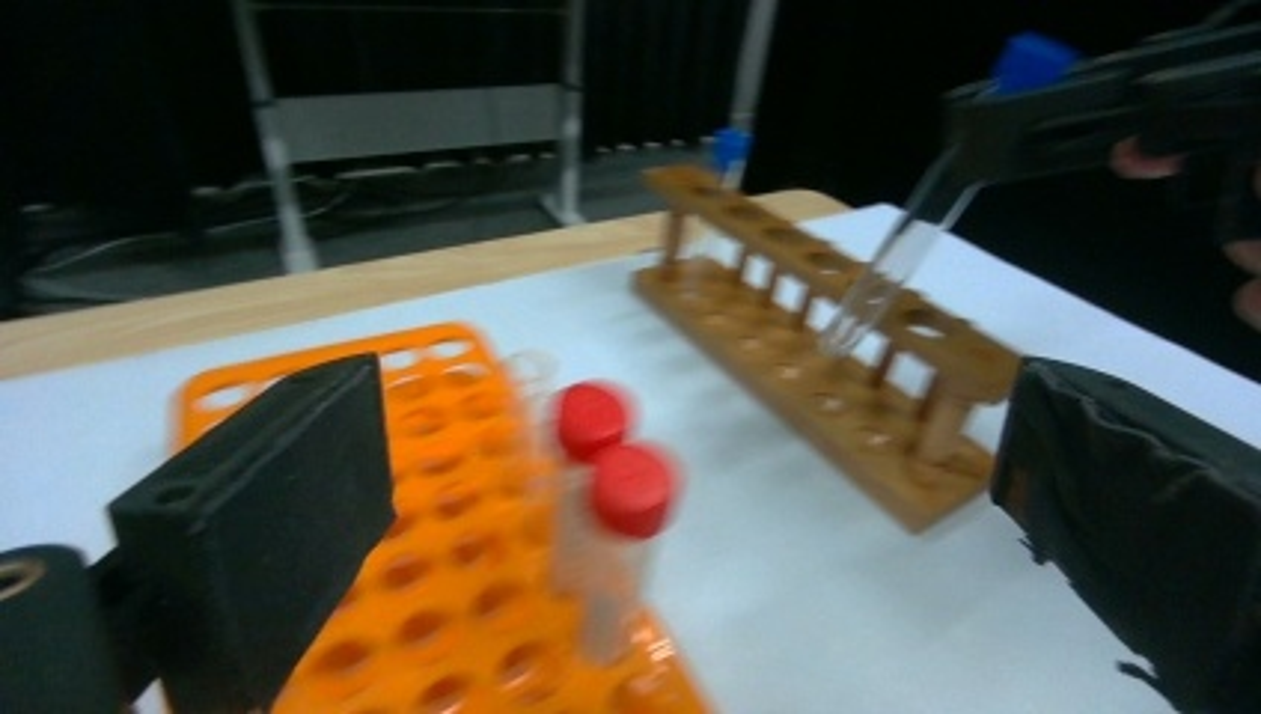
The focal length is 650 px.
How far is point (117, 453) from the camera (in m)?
0.287
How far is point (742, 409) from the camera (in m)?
0.353
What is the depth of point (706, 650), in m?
0.239
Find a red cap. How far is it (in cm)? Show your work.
Pixel: (637, 477)
Edges: (633, 444), (633, 536)
Apparent size = 536 - 444 = 92 px
Real size ≈ 2.0 cm
Depth = focal length · real size / apparent size = 650 · 2.0 / 92 = 14.1 cm
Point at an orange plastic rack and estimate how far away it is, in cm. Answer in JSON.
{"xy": [447, 635], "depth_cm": 18.7}
